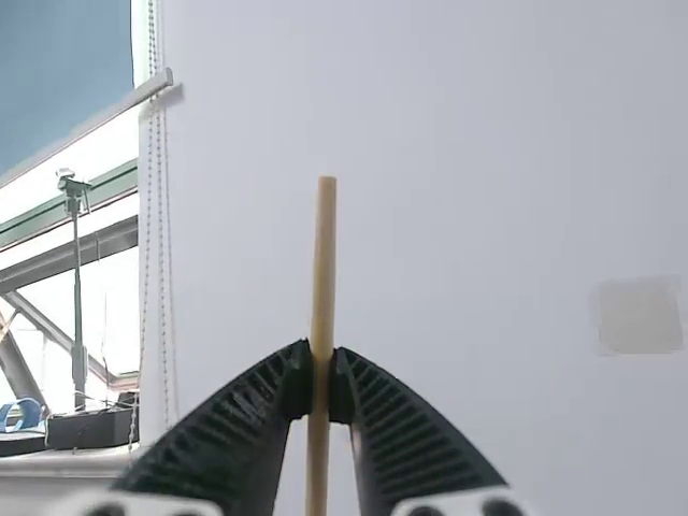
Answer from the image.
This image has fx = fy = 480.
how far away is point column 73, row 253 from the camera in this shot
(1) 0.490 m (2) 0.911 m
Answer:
2
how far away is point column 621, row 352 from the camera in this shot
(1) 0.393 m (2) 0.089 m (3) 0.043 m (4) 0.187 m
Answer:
1
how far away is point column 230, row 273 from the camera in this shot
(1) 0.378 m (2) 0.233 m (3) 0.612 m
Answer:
3
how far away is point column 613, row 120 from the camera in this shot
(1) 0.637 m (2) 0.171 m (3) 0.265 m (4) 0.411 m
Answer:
4
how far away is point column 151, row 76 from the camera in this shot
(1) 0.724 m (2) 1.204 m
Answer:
1
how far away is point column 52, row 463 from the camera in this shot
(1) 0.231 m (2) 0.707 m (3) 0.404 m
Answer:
2
